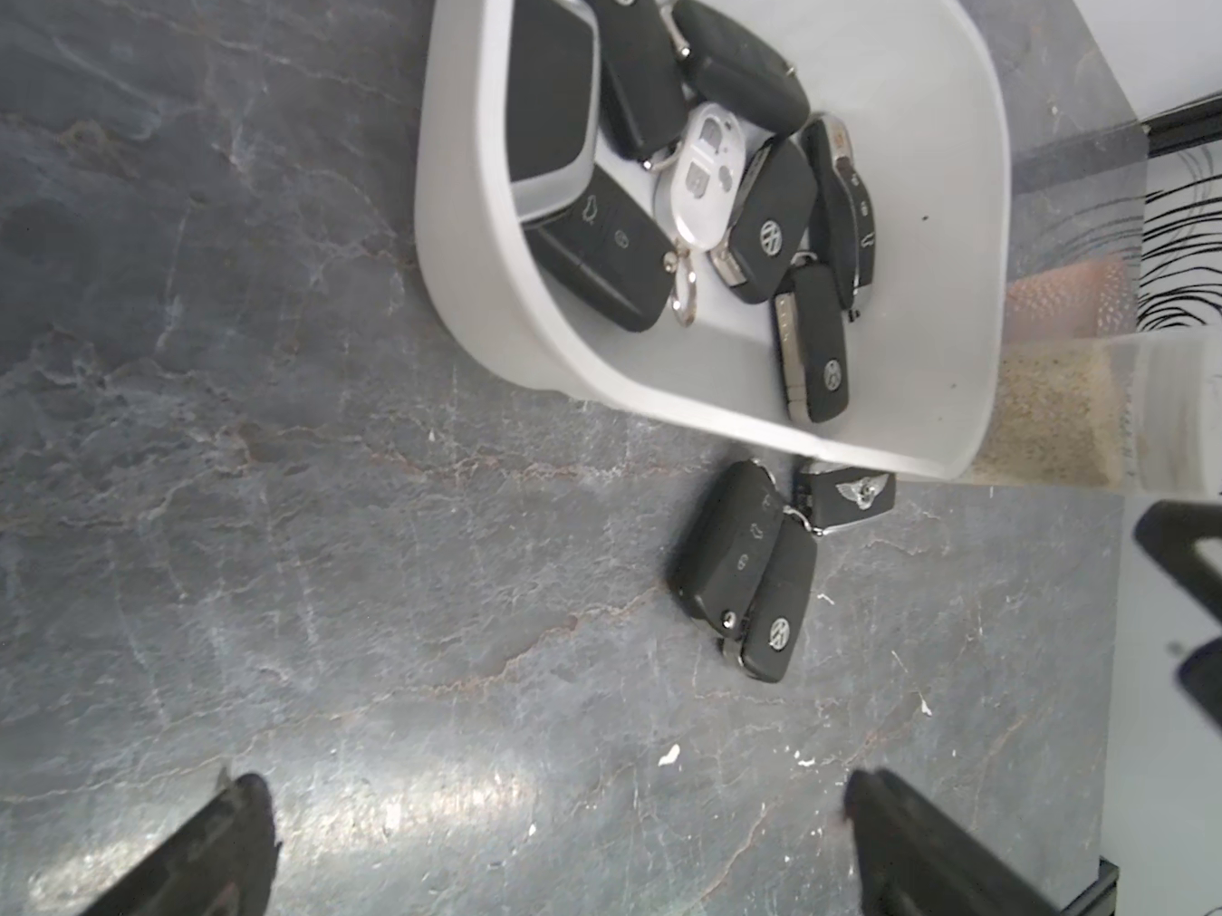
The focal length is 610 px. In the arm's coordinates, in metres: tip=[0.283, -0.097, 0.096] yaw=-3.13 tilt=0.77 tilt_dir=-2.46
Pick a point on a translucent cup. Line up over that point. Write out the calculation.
Translucent cup: at (1091, 413)
Spot straight below the gripper: (363, 645)
Gap right in the image ≈ 0.267 m
Gap up in the image ≈ 0.061 m
Image right, in the arm's axes = (cos(yaw), sin(yaw)) = (cos(-3.13), sin(-3.13)) = (-1.000, -0.012)
Image up, in the arm's axes = (-sin(yaw), cos(yaw)) = (0.012, -1.000)
Move = gap right × image right + gap up × image up = 0.267 × (-1.000, -0.012) + 0.061 × (0.012, -1.000) = (-0.266, -0.064) m
Goal = tip + move = (0.283, -0.097) + (-0.266, -0.064) = (0.017, -0.161) m
Distance to move = √((-0.266)² + (-0.064)²) = 0.274 m
Already lined up (within 0.02 m)? 0.274 ≥ 0.02, so no
